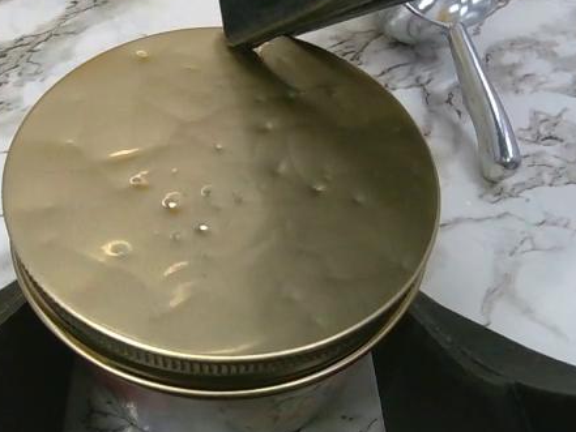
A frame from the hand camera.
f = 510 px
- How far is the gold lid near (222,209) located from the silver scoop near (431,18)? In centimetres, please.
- around 15.7cm
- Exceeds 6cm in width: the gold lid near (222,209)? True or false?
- true
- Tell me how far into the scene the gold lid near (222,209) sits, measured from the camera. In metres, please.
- around 0.093m
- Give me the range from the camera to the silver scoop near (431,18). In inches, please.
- around 8.1in
